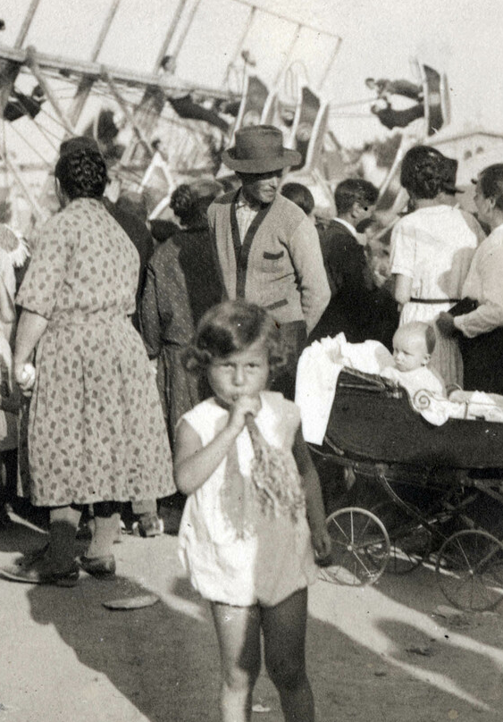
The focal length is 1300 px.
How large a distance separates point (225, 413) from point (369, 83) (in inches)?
167

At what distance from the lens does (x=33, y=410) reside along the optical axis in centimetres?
563

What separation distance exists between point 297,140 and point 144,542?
2655mm

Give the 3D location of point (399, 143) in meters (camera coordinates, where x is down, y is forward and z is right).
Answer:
(-1.30, 7.88, 0.89)

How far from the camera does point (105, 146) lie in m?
11.1

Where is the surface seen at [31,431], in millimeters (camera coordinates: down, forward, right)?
(303, 5621, -948)

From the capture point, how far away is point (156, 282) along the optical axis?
662 cm

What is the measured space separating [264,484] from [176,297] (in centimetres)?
324

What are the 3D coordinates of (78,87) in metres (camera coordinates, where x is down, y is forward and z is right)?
(-2.25, 10.92, -1.43)

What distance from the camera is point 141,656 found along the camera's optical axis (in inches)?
188

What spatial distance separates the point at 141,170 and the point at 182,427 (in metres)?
8.13

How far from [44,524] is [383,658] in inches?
118

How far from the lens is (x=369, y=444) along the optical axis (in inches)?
219

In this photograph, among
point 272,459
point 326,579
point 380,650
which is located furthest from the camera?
point 326,579

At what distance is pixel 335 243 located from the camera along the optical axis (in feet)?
22.1

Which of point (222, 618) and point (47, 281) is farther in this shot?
point (47, 281)

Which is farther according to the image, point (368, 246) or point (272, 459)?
point (368, 246)

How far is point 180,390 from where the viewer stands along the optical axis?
6.72m

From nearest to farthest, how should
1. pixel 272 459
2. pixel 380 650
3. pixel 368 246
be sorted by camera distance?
pixel 272 459, pixel 380 650, pixel 368 246

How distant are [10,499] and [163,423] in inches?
84.4

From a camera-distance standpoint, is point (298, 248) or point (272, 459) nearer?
point (272, 459)

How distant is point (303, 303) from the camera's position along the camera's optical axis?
5.80 m

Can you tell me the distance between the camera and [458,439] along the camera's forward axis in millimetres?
5376
